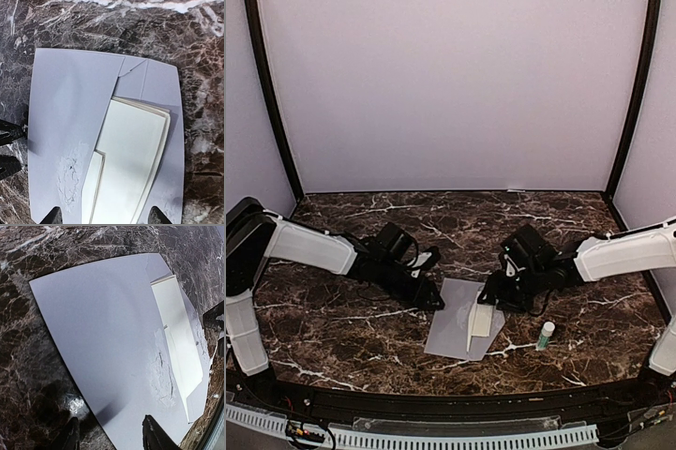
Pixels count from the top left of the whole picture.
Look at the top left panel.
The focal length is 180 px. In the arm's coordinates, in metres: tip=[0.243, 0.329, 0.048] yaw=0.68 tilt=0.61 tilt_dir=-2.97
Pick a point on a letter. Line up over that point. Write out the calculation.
Letter: pixel (133, 150)
Spot straight below the gripper: (129, 190)
Error right in the image ≈ 0.001 m
Error up in the image ≈ 0.030 m
Image right, in the arm's axes = (cos(yaw), sin(yaw)) = (cos(0.68), sin(0.68)) = (0.778, 0.629)
Image up, in the arm's axes = (-sin(yaw), cos(yaw)) = (-0.629, 0.778)
Move = error right * image right + error up * image up = 0.001 * (0.778, 0.629) + 0.030 * (-0.629, 0.778) = (-0.018, 0.024) m
Target = tip + move = (0.243, 0.329) + (-0.018, 0.024) = (0.225, 0.353) m
Distance to move = sqrt((-0.018)^2 + 0.024^2) = 0.030 m
Lined up to begin with (within 0.02 m)? 0.030 >= 0.02, so no
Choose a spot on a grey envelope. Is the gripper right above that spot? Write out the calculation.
Grey envelope: pixel (67, 102)
Spot straight below the gripper: (129, 190)
Error right in the image ≈ -0.057 m
Error up in the image ≈ 0.060 m
Image right, in the arm's axes = (cos(yaw), sin(yaw)) = (cos(0.68), sin(0.68)) = (0.778, 0.629)
Image up, in the arm's axes = (-sin(yaw), cos(yaw)) = (-0.629, 0.778)
Move = error right * image right + error up * image up = -0.057 * (0.778, 0.629) + 0.060 * (-0.629, 0.778) = (-0.082, 0.011) m
Target = tip + move = (0.243, 0.329) + (-0.082, 0.011) = (0.161, 0.340) m
Distance to move = sqrt((-0.082)^2 + 0.011^2) = 0.083 m
Lined up (within 0.02 m)? 0.083 >= 0.02, so no
